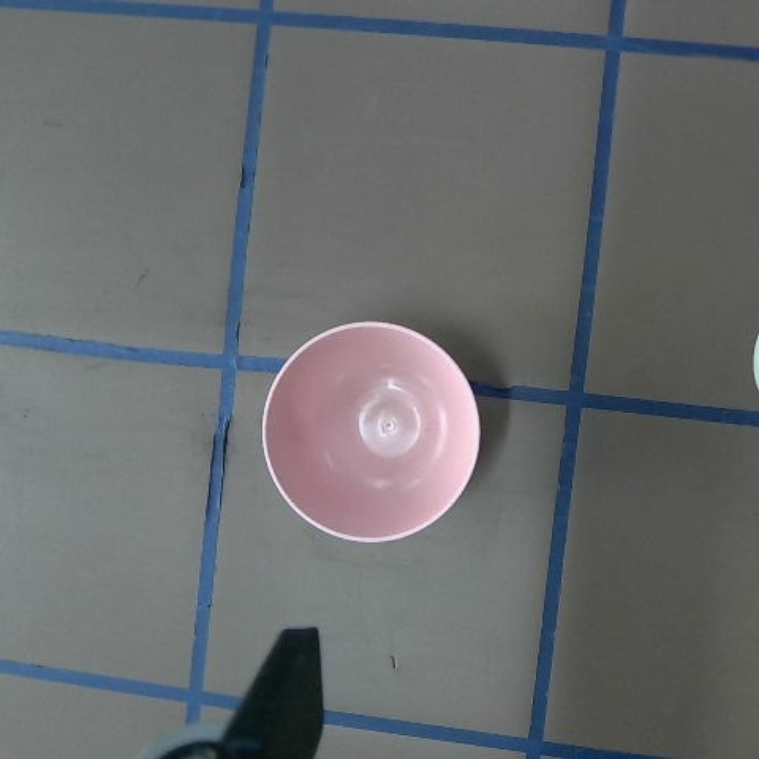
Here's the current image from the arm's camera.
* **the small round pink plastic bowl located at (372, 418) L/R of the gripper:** left
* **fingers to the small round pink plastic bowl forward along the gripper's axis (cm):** 33.8
